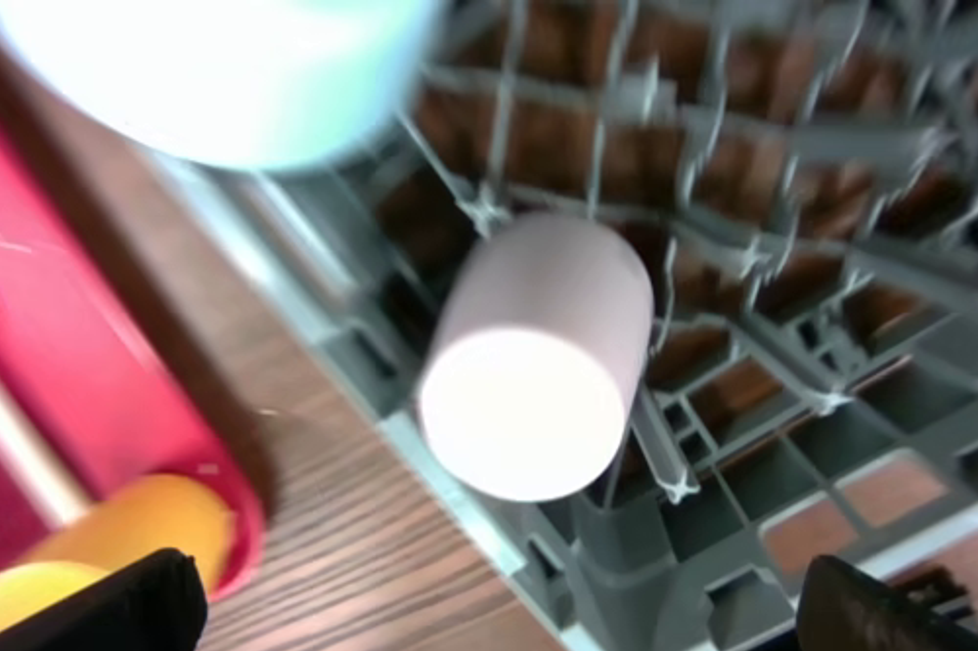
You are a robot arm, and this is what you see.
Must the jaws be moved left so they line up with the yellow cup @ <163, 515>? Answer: Yes
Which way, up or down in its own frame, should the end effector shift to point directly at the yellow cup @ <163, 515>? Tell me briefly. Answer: Shift down.
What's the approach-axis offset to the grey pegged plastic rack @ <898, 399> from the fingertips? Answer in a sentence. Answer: Along the gripper's pointing direction, the grey pegged plastic rack @ <898, 399> lies ahead of the fingertips by 14.7 centimeters.
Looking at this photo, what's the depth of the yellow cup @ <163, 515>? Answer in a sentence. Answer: The yellow cup @ <163, 515> lies at roughly 27.5 centimeters from the camera.
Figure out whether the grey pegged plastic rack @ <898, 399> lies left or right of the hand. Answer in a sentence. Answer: Horizontally, the grey pegged plastic rack @ <898, 399> is offset from the gripper to the right.
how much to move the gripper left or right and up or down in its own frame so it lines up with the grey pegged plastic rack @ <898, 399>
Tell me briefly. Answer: You'd move 15.8 centimeters to the right and 4.9 centimeters down.
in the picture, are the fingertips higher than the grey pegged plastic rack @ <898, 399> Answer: No.
